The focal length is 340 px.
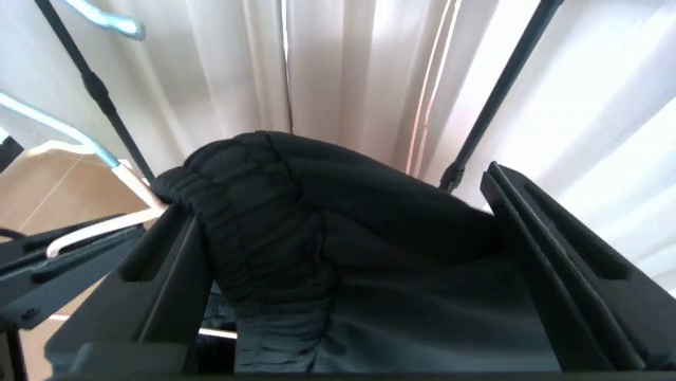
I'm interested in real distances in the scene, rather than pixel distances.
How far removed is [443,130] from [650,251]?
91.3 cm

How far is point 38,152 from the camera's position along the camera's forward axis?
147.3 cm

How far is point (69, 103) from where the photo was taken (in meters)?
1.047

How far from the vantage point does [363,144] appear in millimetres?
958

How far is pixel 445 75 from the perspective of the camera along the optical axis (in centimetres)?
72.1

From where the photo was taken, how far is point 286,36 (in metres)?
0.709

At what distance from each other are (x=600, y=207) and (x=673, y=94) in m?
0.488

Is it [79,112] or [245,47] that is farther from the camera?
[79,112]

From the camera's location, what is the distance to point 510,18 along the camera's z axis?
60.7 centimetres

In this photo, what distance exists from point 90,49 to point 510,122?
103.3 centimetres

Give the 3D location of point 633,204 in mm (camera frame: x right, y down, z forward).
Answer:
(913, 49, 1030)

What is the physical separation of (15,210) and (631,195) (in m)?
2.163

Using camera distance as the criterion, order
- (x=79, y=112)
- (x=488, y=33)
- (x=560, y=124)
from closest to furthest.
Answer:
1. (x=488, y=33)
2. (x=560, y=124)
3. (x=79, y=112)

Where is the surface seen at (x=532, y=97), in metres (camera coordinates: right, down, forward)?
(0.438, -0.203, 0.751)

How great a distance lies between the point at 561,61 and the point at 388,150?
1.460 ft

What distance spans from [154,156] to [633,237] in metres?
1.662

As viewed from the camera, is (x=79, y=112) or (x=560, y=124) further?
(x=79, y=112)

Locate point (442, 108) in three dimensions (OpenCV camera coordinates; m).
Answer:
(0.250, -0.190, 0.802)

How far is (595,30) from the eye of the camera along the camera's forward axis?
603 millimetres

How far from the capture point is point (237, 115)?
3.119 ft

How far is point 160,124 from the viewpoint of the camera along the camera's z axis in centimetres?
104.8

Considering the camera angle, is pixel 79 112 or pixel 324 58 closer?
pixel 324 58

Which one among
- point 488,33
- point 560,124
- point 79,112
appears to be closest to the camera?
point 488,33
